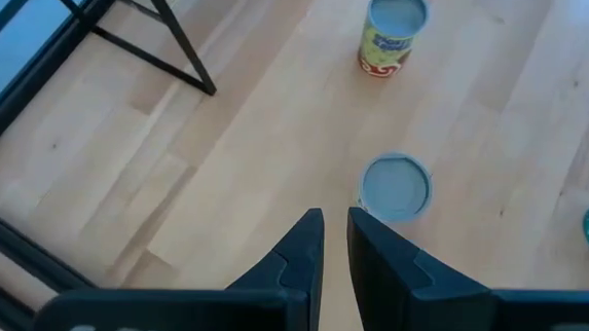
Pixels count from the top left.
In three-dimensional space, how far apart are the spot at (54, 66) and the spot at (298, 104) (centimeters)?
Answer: 32.1
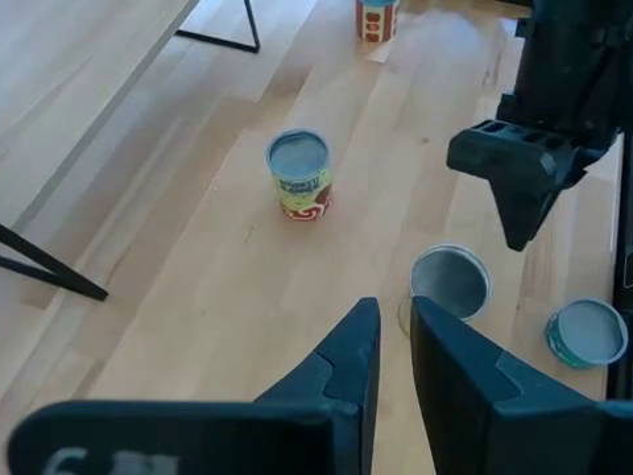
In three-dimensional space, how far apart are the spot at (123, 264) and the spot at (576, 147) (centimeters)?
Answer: 45.2
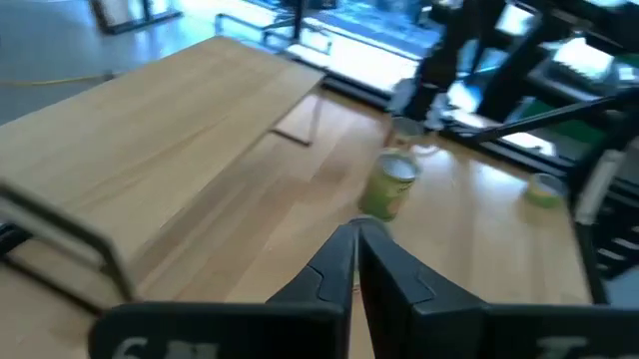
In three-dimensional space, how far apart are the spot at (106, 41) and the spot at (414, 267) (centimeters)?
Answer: 291.7
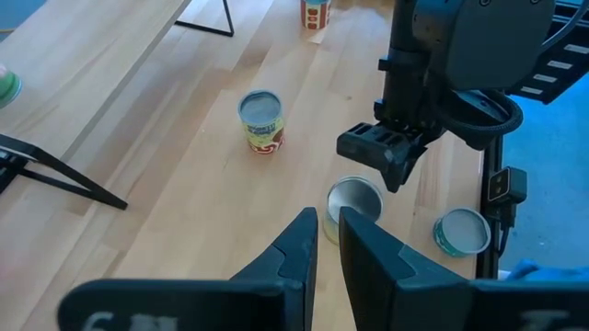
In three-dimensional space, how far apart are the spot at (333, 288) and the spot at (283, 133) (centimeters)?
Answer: 24.8
